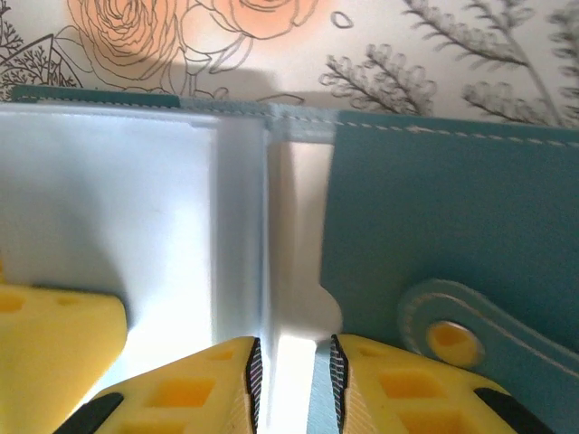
Operator: Determine the distance from the spot at (248, 249) to the fold-side sleeve at (291, 235). I need it in millimeters.
Robot: 12 millimetres.
Operator: Depth to the fold-side sleeve at (291, 235), please. I need it in millimeters.
Robot: 91 millimetres.
Operator: From the camera, how far is the spot at (248, 414)? I need it in millimeters.
Robot: 77 millimetres.
Operator: What's the distance from my viewpoint to the spot at (327, 358)? I need it in millimeters.
Robot: 97 millimetres.
Operator: What's the distance from my viewpoint to the spot at (248, 249)? I need it in millimeters.
Robot: 92 millimetres.
Operator: Say how far the spot at (366, 295) is from the spot at (389, 206). I need it in millimeters.
Robot: 23 millimetres.
